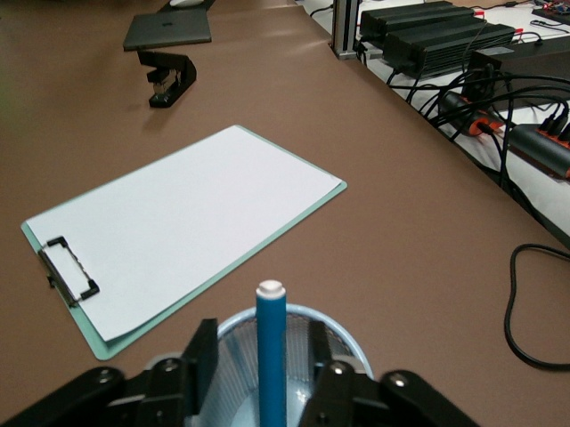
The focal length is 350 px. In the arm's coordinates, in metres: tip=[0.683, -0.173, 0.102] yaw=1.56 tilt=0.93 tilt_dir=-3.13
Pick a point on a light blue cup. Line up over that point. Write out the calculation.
Light blue cup: at (232, 399)
Spot straight below the gripper: (265, 347)
Offset right in the picture ≈ -0.023 m
Offset up in the picture ≈ -0.008 m
Picture right, in the arm's axes = (cos(yaw), sin(yaw)) = (cos(1.56), sin(1.56)) = (0.011, 1.000)
Picture up, in the arm's axes = (-sin(yaw), cos(yaw)) = (-1.000, 0.011)
Move = offset right * picture right + offset up * picture up = -0.023 * (0.011, 1.000) + (-0.008) * (-1.000, 0.011) = (0.008, -0.023) m
Goal = tip + move = (0.683, -0.173) + (0.008, -0.023) = (0.691, -0.196) m
Distance to move = sqrt(0.008^2 + (-0.023)^2) = 0.024 m
Lined up before moving (within 0.02 m)? 0.024 >= 0.02, so no
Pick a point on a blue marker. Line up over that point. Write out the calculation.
Blue marker: at (272, 311)
Spot straight below the gripper: (265, 347)
Offset right in the picture ≈ 0.004 m
Offset up in the picture ≈ 0.011 m
Picture right, in the arm's axes = (cos(yaw), sin(yaw)) = (cos(1.56), sin(1.56)) = (0.011, 1.000)
Picture up, in the arm's axes = (-sin(yaw), cos(yaw)) = (-1.000, 0.011)
Move = offset right * picture right + offset up * picture up = 0.004 * (0.011, 1.000) + 0.011 * (-1.000, 0.011) = (-0.011, 0.004) m
Goal = tip + move = (0.683, -0.173) + (-0.011, 0.004) = (0.672, -0.169) m
Distance to move = sqrt((-0.011)^2 + 0.004^2) = 0.012 m
Lined up before moving (within 0.02 m)? 0.012 < 0.02, so yes
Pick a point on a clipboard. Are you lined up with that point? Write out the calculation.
Clipboard: at (194, 181)
Spot straight below the gripper: (265, 347)
Offset right in the picture ≈ -0.104 m
Offset up in the picture ≈ 0.266 m
Picture right, in the arm's axes = (cos(yaw), sin(yaw)) = (cos(1.56), sin(1.56)) = (0.011, 1.000)
Picture up, in the arm's axes = (-sin(yaw), cos(yaw)) = (-1.000, 0.011)
Move = offset right * picture right + offset up * picture up = -0.104 * (0.011, 1.000) + 0.266 * (-1.000, 0.011) = (-0.267, -0.101) m
Goal = tip + move = (0.683, -0.173) + (-0.267, -0.101) = (0.416, -0.274) m
Distance to move = sqrt((-0.267)^2 + (-0.101)^2) = 0.285 m
Lined up (within 0.02 m)? 0.285 >= 0.02, so no
